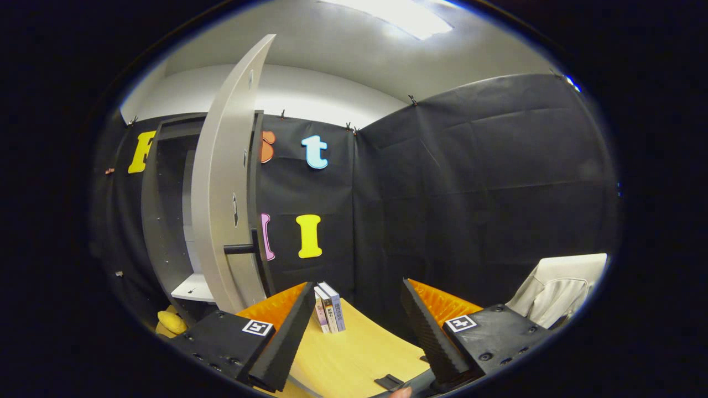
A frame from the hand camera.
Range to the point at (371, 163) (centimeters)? 111.0
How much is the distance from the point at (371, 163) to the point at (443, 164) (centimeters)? 50.1
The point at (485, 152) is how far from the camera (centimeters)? 56.0
